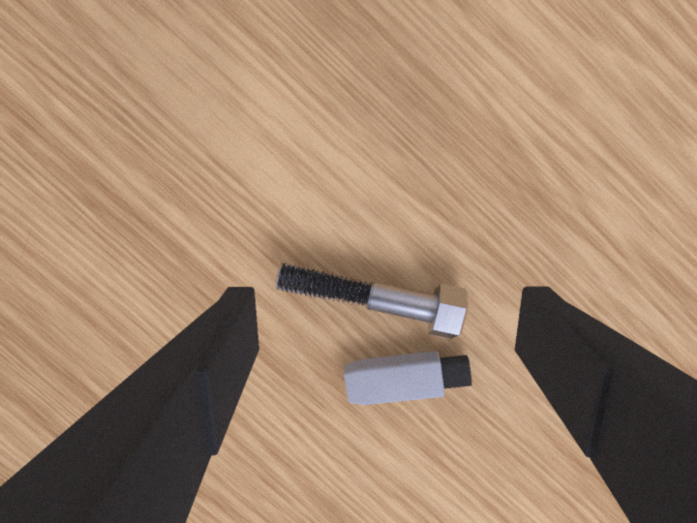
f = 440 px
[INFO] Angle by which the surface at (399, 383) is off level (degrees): 0°
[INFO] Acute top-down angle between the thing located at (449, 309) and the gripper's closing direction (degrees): 11°
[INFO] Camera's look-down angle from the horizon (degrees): 77°
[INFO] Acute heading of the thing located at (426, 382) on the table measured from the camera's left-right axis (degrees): 9°
